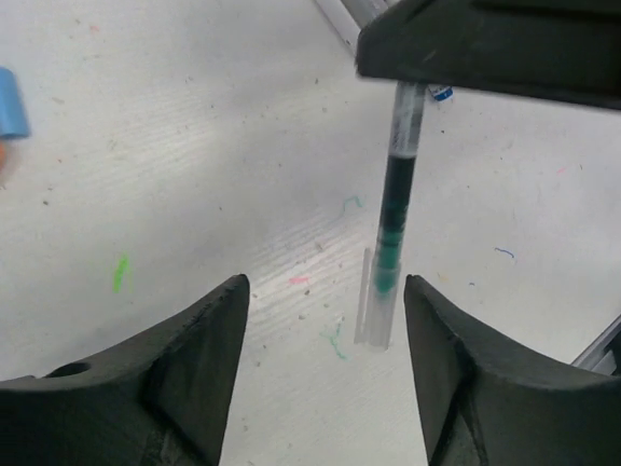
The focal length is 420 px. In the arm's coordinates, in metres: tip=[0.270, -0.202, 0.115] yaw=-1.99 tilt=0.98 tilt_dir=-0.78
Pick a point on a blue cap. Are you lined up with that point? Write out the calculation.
Blue cap: at (13, 115)
Where the gripper would land if lowered straight down: (246, 259)
Error right in the image: about -0.109 m
Error up in the image: about 0.068 m
Image right, in the arm's axes = (cos(yaw), sin(yaw)) = (cos(-1.99), sin(-1.99)) = (-0.407, -0.913)
Image up, in the arm's axes = (-sin(yaw), cos(yaw)) = (0.913, -0.407)
Move = error right * image right + error up * image up = -0.109 * (-0.407, -0.913) + 0.068 * (0.913, -0.407) = (0.106, 0.072) m
New position = tip + move = (0.270, -0.202) + (0.106, 0.072) = (0.376, -0.130) m
Distance to move = sqrt(0.106^2 + 0.072^2) = 0.128 m
Lined up (within 0.02 m)? 0.128 >= 0.02, so no
